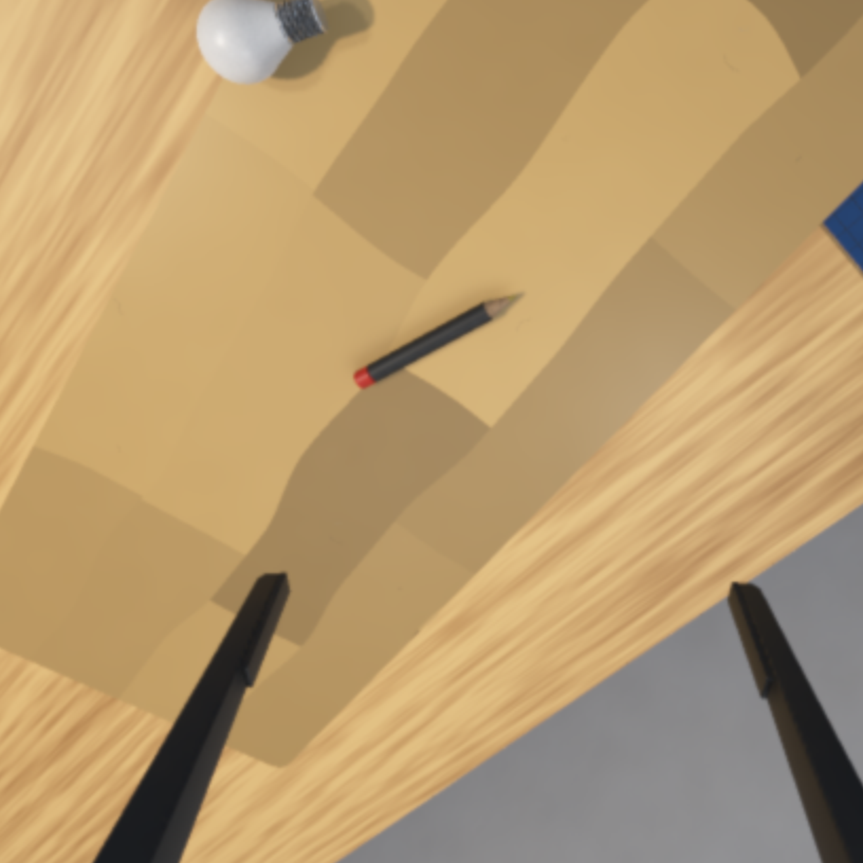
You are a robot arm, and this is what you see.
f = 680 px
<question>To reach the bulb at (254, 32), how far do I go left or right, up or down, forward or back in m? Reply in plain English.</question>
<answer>0.090 metres to the left, 0.079 metres up and 0.181 metres forward in the gripper frame.</answer>
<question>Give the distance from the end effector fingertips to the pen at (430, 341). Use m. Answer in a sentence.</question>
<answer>The gap is 0.201 metres.</answer>
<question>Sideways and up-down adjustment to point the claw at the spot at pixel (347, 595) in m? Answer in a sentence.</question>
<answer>Jog 0.096 metres to the left and 0.204 metres down.</answer>
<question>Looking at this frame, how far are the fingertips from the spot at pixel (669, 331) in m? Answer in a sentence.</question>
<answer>I'd put it at 0.219 metres.</answer>
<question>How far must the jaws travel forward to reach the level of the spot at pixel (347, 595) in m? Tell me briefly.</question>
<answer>About 0.195 metres.</answer>
